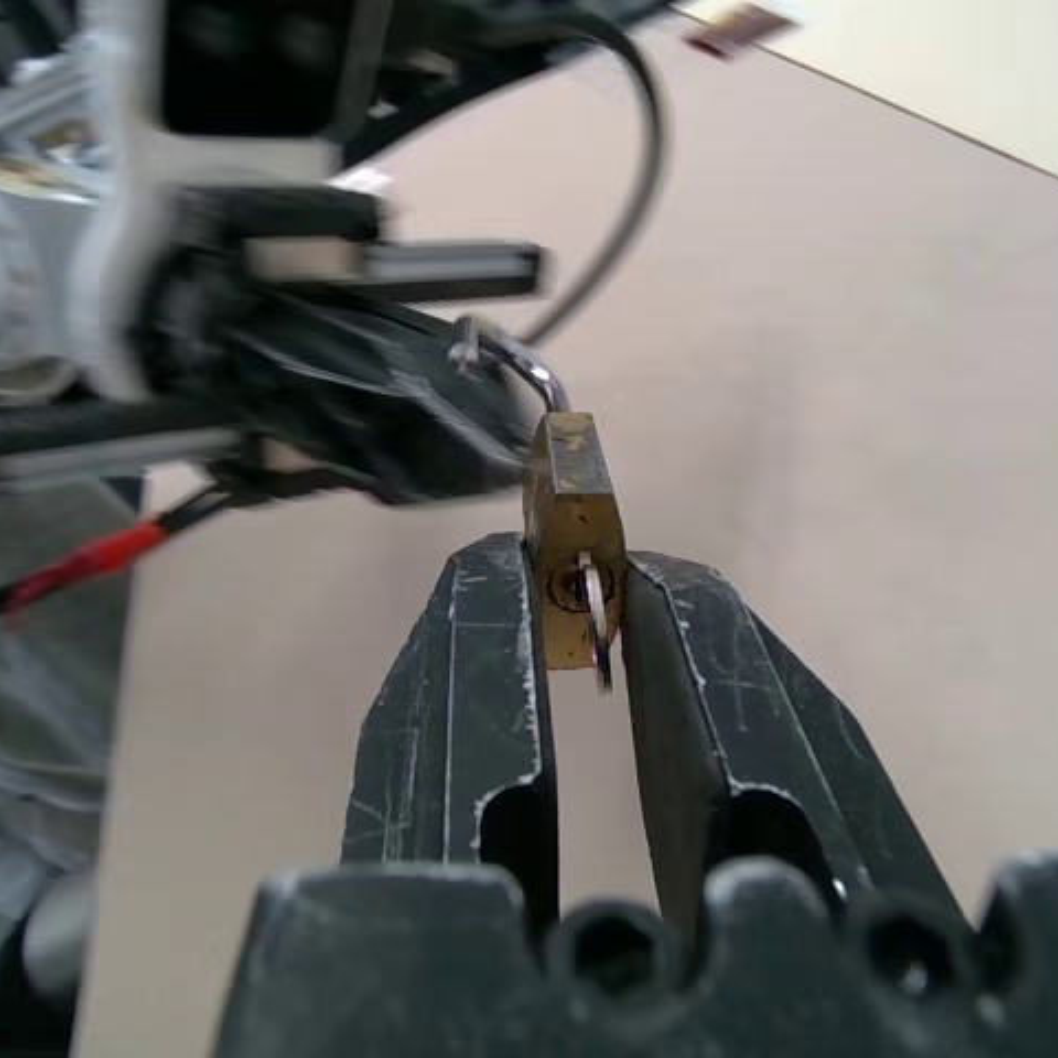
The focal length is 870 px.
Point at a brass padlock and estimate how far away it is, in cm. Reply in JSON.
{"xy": [569, 497], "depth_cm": 9.4}
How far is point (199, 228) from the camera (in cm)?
16.7
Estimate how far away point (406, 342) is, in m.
0.146
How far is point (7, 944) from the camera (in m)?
0.330
